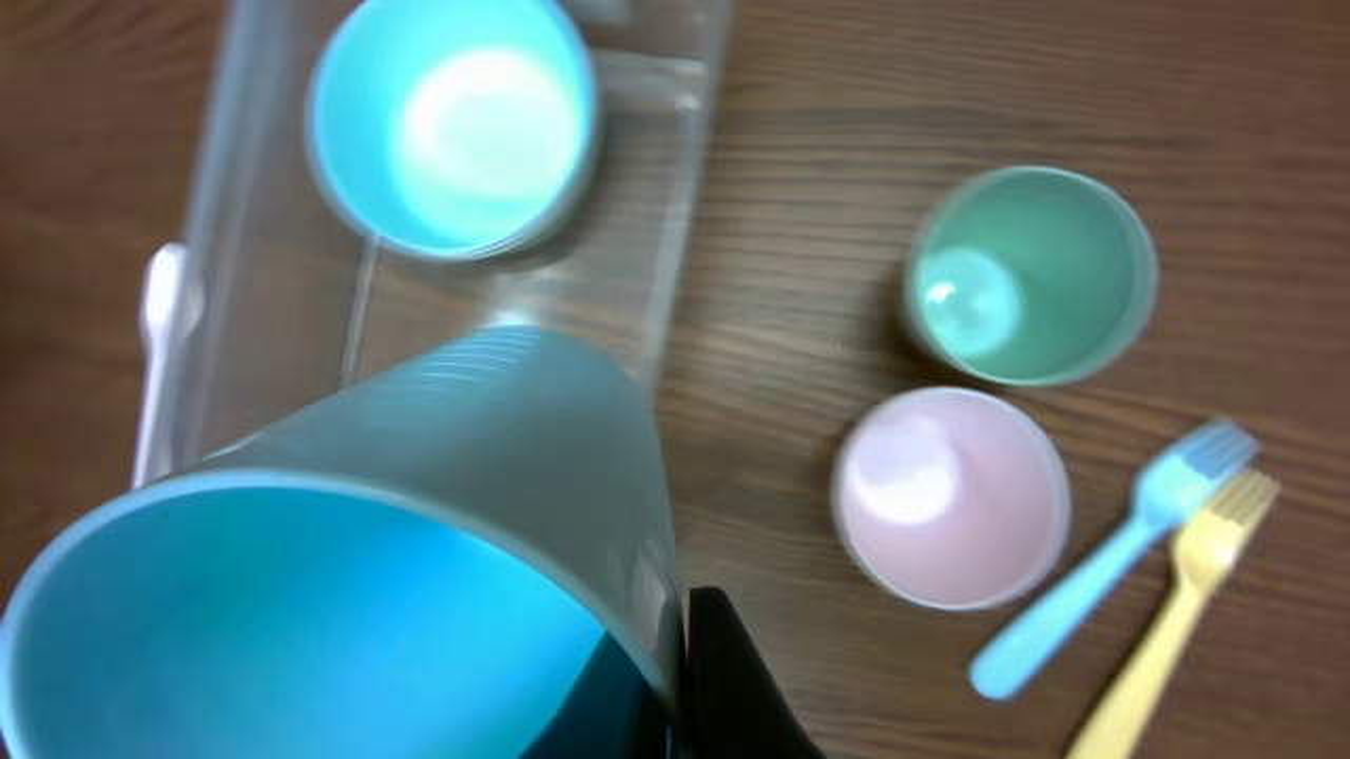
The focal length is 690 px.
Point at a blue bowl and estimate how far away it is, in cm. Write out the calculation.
Pixel: (452, 95)
Opposite edges: (309, 129), (595, 129)
Apparent span = 595 - 309 = 286 px
True span ≈ 12.3 cm
Depth = focal length * true span / apparent span = 690 * 12.3 / 286 = 29.7 cm
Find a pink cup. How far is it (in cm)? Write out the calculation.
Pixel: (950, 471)
Opposite edges: (834, 498), (1068, 498)
Apparent span = 1068 - 834 = 234 px
True span ≈ 7.8 cm
Depth = focal length * true span / apparent span = 690 * 7.8 / 234 = 23.0 cm
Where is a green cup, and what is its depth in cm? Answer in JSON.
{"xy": [1034, 262], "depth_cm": 28.9}
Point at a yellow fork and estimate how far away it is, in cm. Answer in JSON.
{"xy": [1207, 547], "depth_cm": 29.6}
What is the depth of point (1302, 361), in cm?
29.8
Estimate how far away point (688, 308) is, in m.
0.33
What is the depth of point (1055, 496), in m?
0.23
